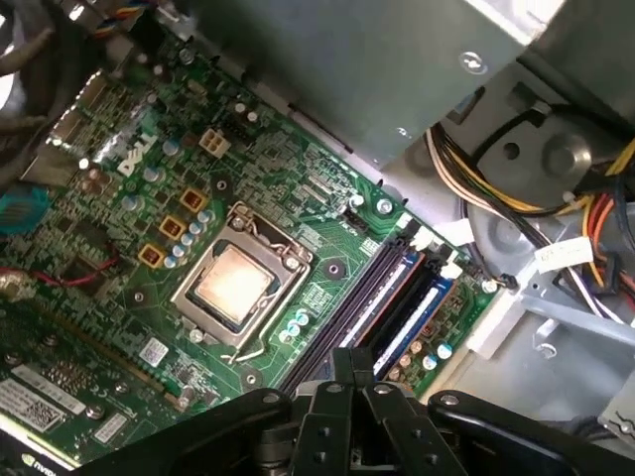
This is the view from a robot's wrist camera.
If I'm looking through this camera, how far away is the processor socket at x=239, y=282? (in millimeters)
About 206 millimeters
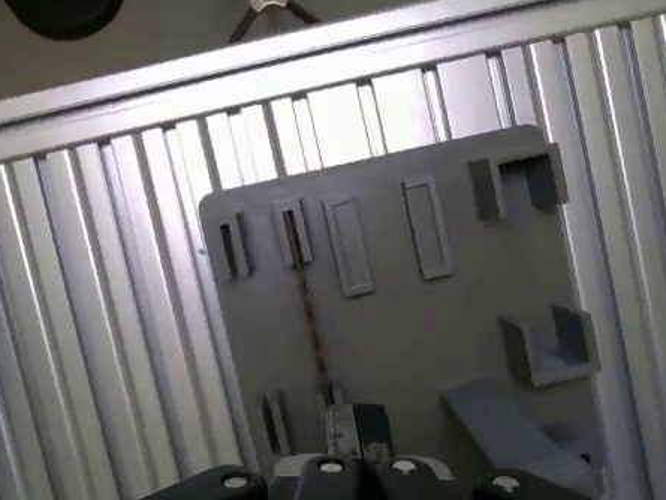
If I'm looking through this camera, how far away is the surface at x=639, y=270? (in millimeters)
About 367 millimeters
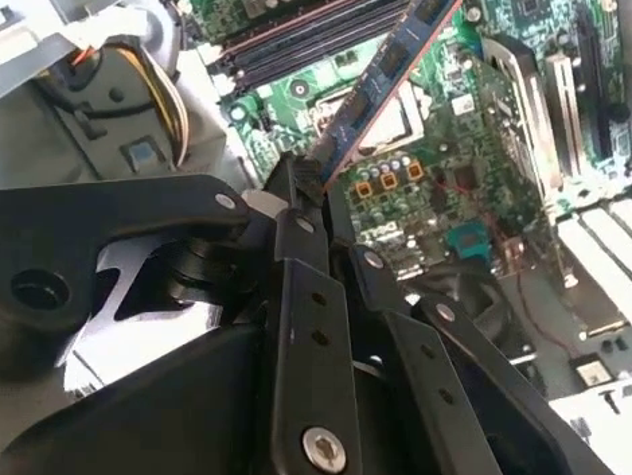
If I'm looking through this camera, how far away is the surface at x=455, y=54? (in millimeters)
About 332 millimeters
